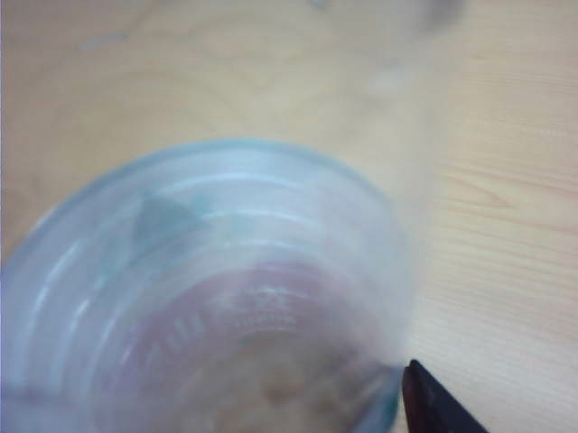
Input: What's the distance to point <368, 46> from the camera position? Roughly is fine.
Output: About 40cm.
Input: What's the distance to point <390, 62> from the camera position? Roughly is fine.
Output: About 37cm.
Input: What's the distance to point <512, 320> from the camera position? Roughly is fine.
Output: About 19cm.
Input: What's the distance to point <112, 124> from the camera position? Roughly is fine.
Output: About 34cm.
